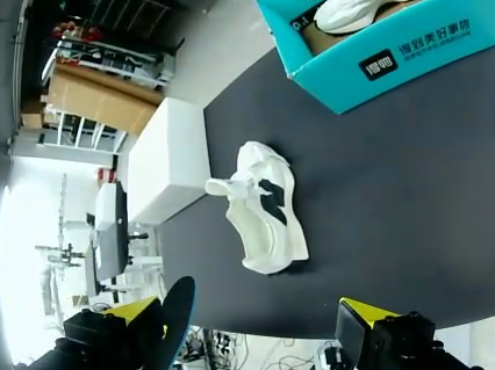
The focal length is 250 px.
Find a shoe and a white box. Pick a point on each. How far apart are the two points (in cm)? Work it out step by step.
Shoe: at (258, 190), depth ≈ 45.5 cm
White box: at (169, 157), depth ≈ 61.8 cm
Offset across the image ≈ 25.7 cm
Depth offset = 61.8 - 45.5 = 16.3 cm
Straight-line distance = sqrt(offset across the image^2 + depth offset^2) = sqrt(25.7^2 + 16.3^2) = 30.4 cm
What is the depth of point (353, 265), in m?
0.394
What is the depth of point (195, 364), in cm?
172.0
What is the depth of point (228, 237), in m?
0.640
